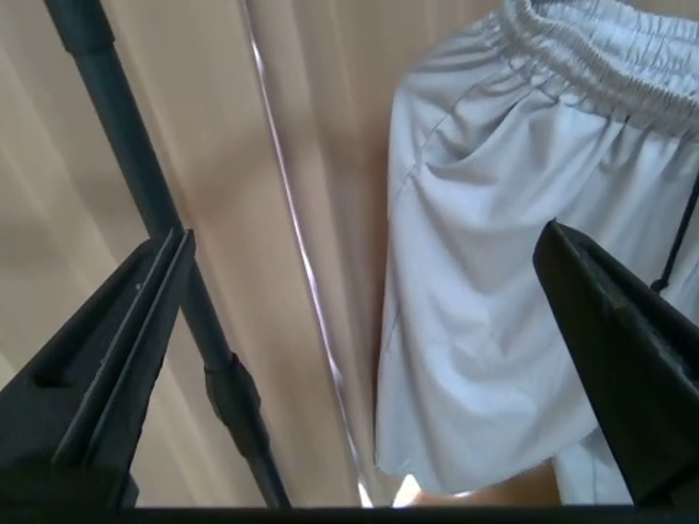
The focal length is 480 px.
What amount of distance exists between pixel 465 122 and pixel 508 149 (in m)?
0.032

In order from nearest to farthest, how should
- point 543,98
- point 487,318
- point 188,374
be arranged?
1. point 543,98
2. point 487,318
3. point 188,374

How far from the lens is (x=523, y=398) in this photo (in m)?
0.442

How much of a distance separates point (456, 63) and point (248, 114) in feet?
0.754

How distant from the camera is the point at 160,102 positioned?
42.6 centimetres

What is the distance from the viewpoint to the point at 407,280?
396 millimetres

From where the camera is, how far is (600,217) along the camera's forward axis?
31.4 centimetres

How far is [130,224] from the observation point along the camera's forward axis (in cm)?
48.2

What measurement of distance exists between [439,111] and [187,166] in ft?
0.877

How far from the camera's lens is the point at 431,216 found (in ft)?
1.161

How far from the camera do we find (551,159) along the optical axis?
0.303 meters

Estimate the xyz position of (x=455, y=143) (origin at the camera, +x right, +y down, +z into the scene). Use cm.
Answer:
(7.0, -7.9, 31.9)

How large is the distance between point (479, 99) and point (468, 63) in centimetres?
2.3

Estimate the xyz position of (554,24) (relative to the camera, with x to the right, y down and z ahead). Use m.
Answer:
(0.115, -0.135, 0.272)

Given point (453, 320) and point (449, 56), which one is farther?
point (453, 320)

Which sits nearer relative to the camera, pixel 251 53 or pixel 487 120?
pixel 487 120

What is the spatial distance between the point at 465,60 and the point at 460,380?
10.87 inches

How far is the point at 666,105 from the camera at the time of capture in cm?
26.4

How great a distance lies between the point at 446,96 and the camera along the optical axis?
310 mm

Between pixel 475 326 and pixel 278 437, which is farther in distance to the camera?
pixel 278 437

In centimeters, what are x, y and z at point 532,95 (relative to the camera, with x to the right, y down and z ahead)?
(11.0, -10.1, 29.2)

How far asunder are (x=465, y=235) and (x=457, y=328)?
102 mm

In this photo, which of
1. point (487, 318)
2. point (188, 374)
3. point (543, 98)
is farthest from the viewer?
point (188, 374)
